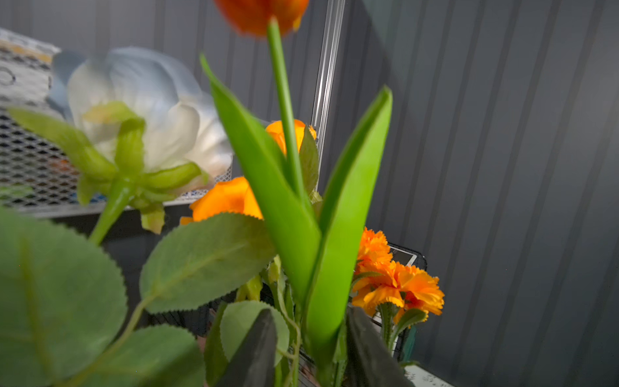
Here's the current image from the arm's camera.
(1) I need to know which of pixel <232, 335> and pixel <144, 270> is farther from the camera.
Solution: Pixel <232, 335> is deeper.
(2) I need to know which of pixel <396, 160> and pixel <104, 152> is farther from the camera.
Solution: Pixel <396, 160> is deeper.
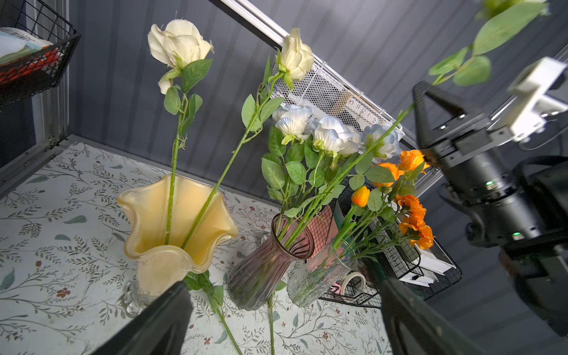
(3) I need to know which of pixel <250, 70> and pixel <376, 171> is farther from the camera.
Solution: Pixel <250, 70> is deeper.
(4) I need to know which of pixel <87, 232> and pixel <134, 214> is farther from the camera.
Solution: Pixel <87, 232> is deeper.
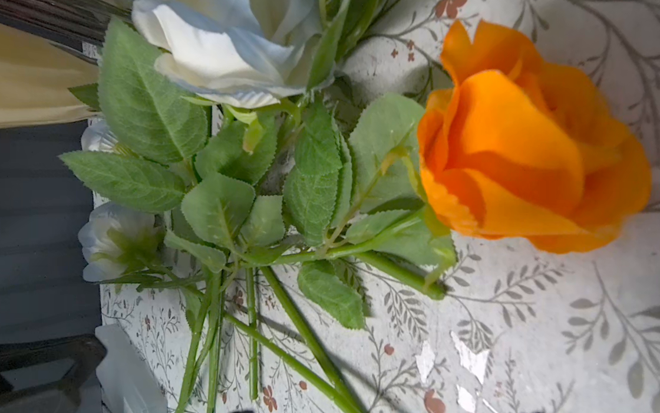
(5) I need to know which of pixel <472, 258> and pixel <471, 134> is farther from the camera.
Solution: Pixel <472, 258> is deeper.
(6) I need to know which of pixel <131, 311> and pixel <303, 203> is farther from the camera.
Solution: Pixel <131, 311> is deeper.
